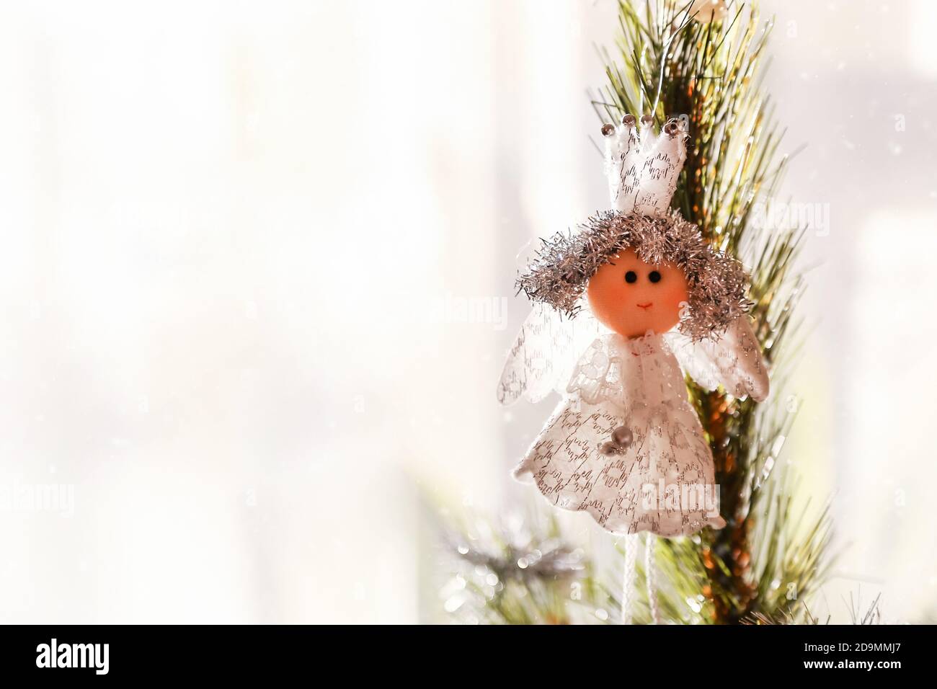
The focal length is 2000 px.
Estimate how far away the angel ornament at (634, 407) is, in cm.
51.5
